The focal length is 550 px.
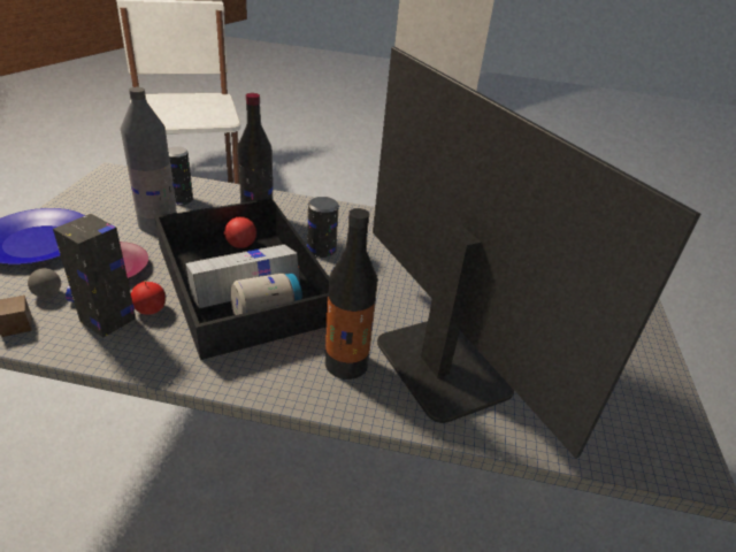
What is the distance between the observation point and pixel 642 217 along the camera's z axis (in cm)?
54.9

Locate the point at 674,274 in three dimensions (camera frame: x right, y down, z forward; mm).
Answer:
(1384, -8, 2489)

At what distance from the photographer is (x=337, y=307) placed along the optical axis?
0.851 m

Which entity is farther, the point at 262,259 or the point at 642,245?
the point at 262,259

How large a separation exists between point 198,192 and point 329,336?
2.329ft

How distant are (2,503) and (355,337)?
44.00 inches

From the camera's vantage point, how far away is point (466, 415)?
0.889m

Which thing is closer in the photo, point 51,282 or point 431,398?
point 431,398

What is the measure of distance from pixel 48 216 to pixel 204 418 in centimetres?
71.6

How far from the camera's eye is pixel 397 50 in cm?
89.4

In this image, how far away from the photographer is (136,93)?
3.570 ft

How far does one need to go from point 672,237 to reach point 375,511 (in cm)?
115.2

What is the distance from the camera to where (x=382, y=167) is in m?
1.021

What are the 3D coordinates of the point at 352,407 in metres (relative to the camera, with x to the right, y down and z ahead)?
(-0.025, 0.212, 0.885)

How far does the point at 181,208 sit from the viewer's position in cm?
134.4

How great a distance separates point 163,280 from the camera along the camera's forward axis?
111.2 cm

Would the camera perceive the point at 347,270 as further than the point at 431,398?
No
